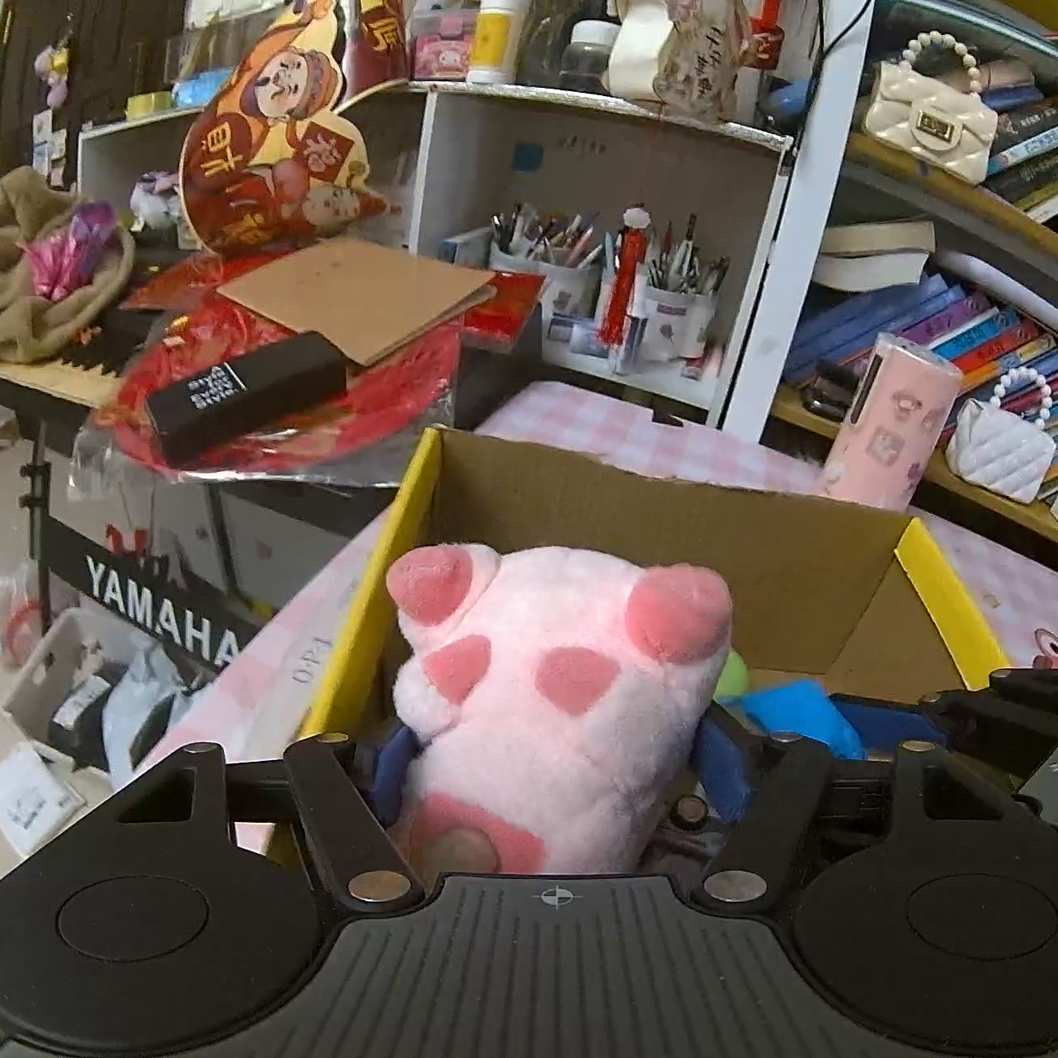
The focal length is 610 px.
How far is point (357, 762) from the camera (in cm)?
9.8
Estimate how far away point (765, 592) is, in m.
0.298
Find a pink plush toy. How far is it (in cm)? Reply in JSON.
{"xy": [556, 684], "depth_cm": 11.1}
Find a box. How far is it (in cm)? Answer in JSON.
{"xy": [850, 596], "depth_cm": 29.8}
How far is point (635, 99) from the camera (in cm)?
41.3
